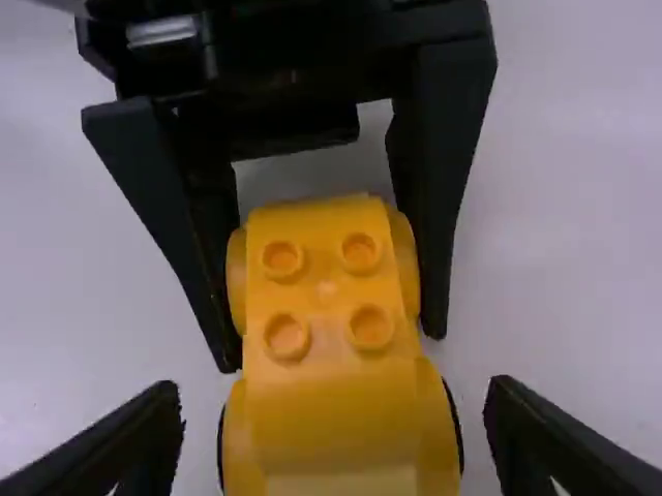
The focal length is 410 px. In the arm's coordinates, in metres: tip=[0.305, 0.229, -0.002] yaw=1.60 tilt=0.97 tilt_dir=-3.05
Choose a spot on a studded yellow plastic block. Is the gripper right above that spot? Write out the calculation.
Studded yellow plastic block: pixel (338, 408)
Spot straight below the gripper: (335, 401)
Error right in the image: about 0.002 m
Error up in the image: about -0.004 m
Image right, in the arm's axes = (cos(yaw), sin(yaw)) = (cos(1.60), sin(1.60)) = (-0.029, 1.000)
Image up, in the arm's axes = (-sin(yaw), cos(yaw)) = (-1.000, -0.029)
Move = error right * image right + error up * image up = 0.002 * (-0.029, 1.000) + (-0.004) * (-1.000, -0.029) = (0.004, 0.002) m
Goal = tip + move = (0.305, 0.229) + (0.004, 0.002) = (0.309, 0.231) m
Length of the move = sqrt(0.004^2 + 0.002^2) = 0.004 m
Lined up (within 0.02 m)? 0.004 < 0.02, so yes
